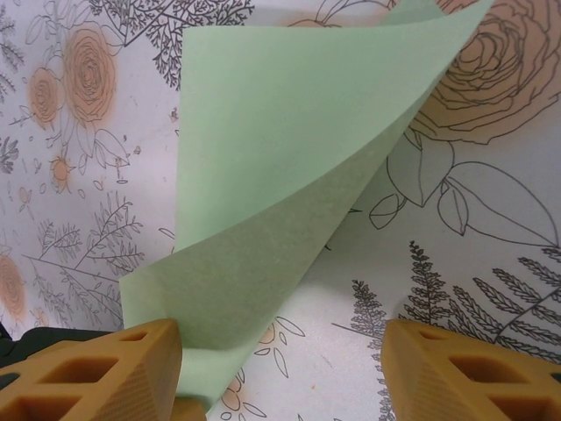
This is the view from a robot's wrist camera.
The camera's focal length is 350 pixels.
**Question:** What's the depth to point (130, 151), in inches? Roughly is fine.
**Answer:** 6

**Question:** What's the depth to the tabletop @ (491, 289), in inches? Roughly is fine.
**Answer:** 3

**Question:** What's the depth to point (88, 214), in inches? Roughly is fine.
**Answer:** 7

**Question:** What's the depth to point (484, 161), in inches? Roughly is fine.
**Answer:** 3

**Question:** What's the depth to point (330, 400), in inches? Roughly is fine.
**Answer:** 4

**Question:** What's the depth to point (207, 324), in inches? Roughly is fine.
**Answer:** 4

